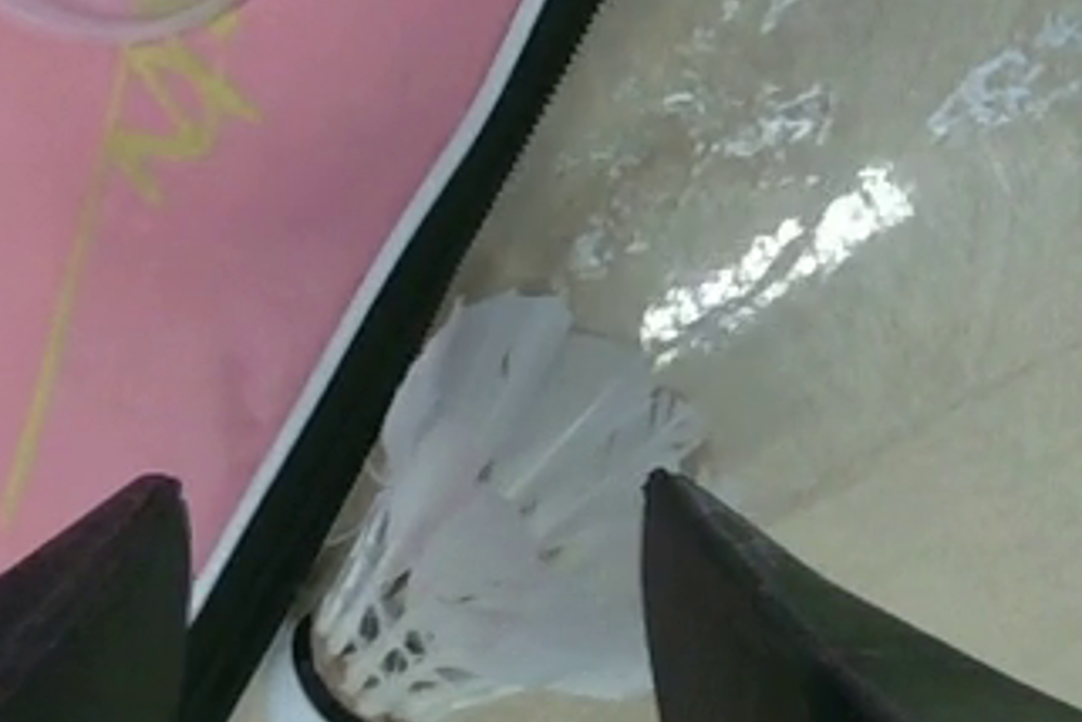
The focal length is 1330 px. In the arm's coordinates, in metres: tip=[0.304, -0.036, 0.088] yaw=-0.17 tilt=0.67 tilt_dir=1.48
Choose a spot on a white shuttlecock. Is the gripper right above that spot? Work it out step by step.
White shuttlecock: pixel (487, 578)
Spot straight below the gripper: (437, 378)
Error right in the picture ≈ 0.008 m
Error up in the picture ≈ -0.025 m
Picture right, in the arm's axes = (cos(yaw), sin(yaw)) = (cos(-0.17), sin(-0.17)) = (0.986, -0.169)
Picture up, in the arm's axes = (-sin(yaw), cos(yaw)) = (0.169, 0.986)
Move = error right × picture right + error up × picture up = 0.008 × (0.986, -0.169) + (-0.025) × (0.169, 0.986) = (0.004, -0.026) m
New position = tip + move = (0.304, -0.036) + (0.004, -0.026) = (0.308, -0.062) m
Distance to move = √(0.004² + (-0.026)²) = 0.026 m
Lined up (within 0.02 m)? 0.026 ≥ 0.02, so no
